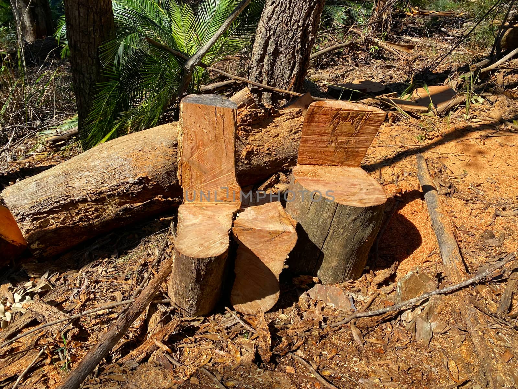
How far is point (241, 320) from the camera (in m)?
2.201
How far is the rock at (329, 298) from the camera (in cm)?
242.4
